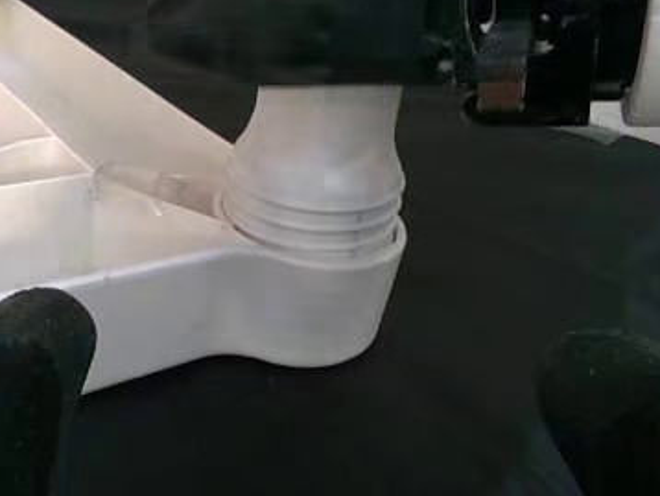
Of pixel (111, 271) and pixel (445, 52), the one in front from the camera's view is pixel (445, 52).
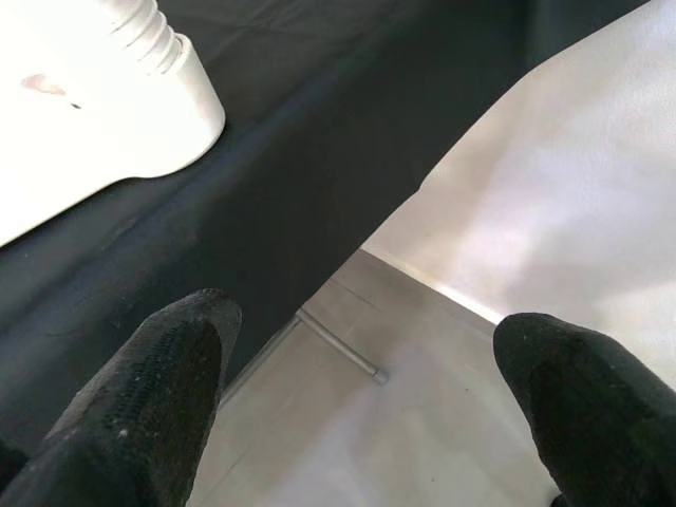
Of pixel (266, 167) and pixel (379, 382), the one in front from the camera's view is pixel (266, 167).
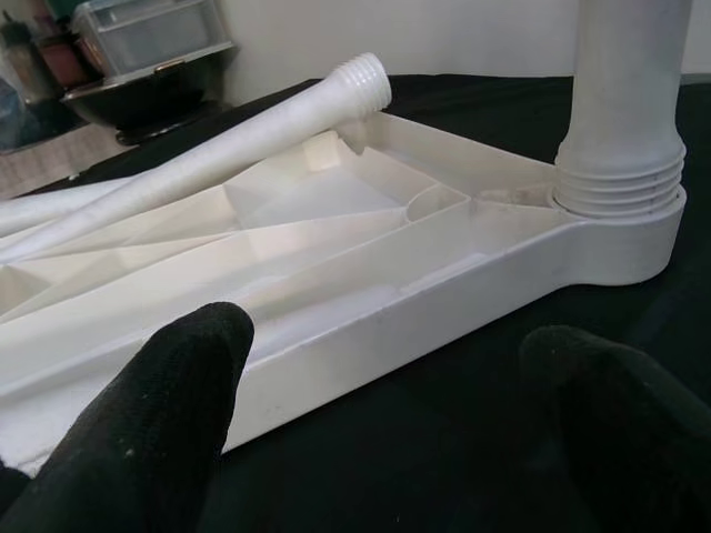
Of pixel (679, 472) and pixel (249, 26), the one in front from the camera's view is pixel (679, 472).
